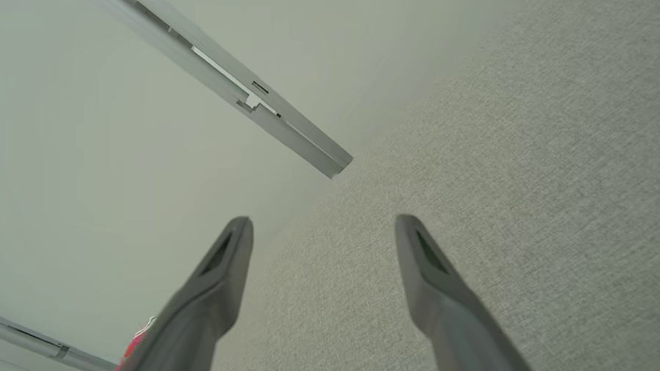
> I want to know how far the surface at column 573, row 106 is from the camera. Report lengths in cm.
Approximately 24.1 centimeters.
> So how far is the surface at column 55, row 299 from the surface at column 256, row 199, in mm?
Approximately 688 millimeters.
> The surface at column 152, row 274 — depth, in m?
Approximately 0.940 meters.
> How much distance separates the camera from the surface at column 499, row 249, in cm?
Approximately 21.7 centimeters.
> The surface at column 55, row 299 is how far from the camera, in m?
Approximately 0.964 meters.
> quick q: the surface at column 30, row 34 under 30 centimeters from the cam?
No.
